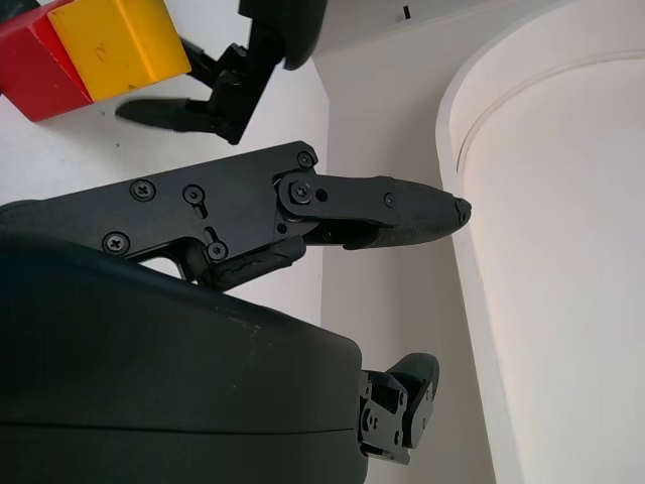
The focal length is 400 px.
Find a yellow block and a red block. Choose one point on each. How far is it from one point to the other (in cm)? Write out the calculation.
Yellow block: pixel (122, 44), depth ≈ 21.9 cm
Red block: pixel (41, 81), depth ≈ 23.6 cm
Gap in the image plane ≈ 5.9 cm
Depth gap = 23.6 − 21.9 = 1.7 cm
Straight-line distance = √(gap in the image plane² + depth gap²) = √(5.9² + 1.7²) = 6.1 cm
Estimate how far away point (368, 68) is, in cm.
106.4
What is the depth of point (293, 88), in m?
0.781
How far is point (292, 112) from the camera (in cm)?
76.5
